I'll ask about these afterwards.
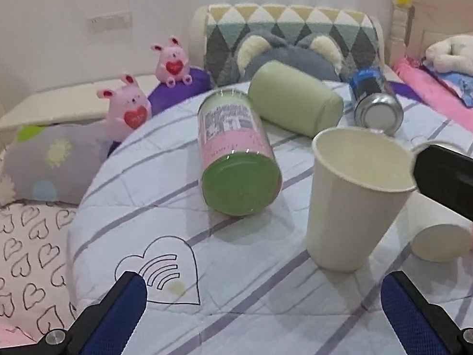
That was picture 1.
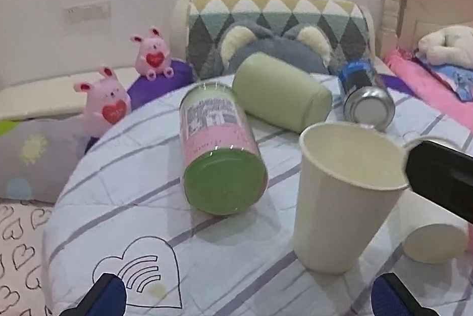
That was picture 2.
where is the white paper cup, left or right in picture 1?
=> Right
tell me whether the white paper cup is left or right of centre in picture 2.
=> Right
